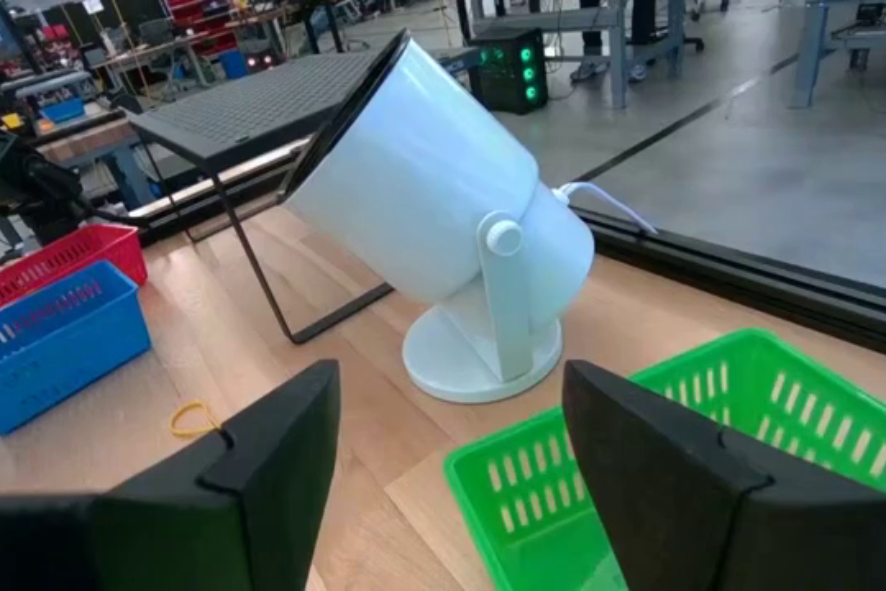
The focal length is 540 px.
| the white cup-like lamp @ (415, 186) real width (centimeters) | 10 |
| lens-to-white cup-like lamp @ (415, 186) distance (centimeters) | 24 |
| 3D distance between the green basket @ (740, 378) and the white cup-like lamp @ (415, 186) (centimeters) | 17 |
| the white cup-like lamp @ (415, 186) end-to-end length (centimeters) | 20 |
